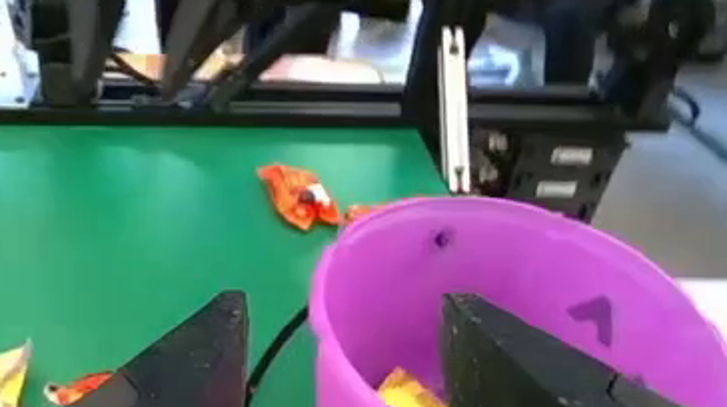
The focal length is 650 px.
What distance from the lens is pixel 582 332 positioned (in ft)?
1.211

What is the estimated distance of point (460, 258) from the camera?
376 millimetres

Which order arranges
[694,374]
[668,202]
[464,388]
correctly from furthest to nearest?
1. [668,202]
2. [694,374]
3. [464,388]

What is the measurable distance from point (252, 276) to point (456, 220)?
0.581 feet

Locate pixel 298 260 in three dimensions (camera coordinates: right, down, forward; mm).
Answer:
(-52, 44, 498)

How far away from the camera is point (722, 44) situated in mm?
711

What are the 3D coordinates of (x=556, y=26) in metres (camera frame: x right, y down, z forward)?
(0.589, -0.552, 2.140)

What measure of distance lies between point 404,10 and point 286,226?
0.479 metres

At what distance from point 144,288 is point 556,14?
1.947 m

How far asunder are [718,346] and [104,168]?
467 millimetres

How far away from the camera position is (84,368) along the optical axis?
383mm

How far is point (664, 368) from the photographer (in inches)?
12.81

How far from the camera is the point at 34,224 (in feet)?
1.568

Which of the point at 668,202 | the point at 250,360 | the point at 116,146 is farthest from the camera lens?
the point at 668,202

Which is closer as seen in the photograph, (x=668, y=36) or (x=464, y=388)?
(x=464, y=388)

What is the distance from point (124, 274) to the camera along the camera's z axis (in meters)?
0.454

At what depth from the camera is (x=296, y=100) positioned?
0.690 meters

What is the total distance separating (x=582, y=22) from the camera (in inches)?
82.67

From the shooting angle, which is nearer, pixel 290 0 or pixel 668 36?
pixel 290 0

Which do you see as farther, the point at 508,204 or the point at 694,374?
the point at 508,204

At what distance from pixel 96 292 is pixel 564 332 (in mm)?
303

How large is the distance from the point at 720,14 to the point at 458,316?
2.233 ft

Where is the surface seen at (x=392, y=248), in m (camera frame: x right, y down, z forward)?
(0.014, 0.024, 0.354)
